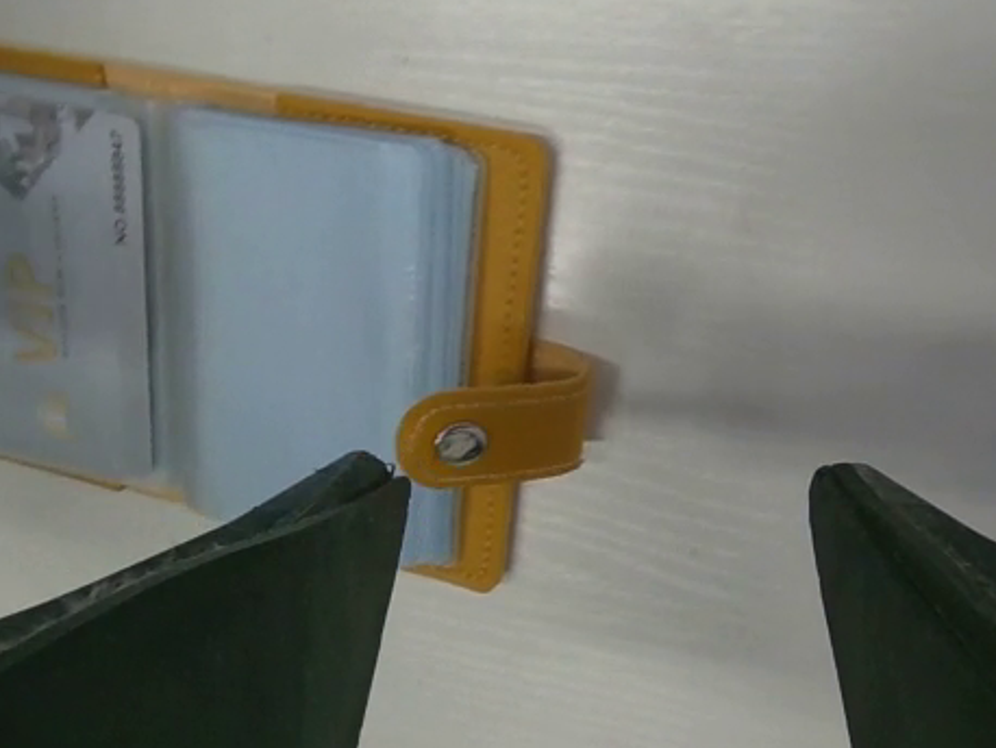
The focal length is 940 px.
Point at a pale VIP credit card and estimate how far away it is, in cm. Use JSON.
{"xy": [27, 153], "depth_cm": 20.4}
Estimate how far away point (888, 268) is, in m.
0.18
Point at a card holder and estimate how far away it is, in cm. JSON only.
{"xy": [225, 262], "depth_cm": 20.0}
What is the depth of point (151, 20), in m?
0.20
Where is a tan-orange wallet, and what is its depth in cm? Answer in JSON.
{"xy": [520, 399], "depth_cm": 17.9}
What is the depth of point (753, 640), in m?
0.21
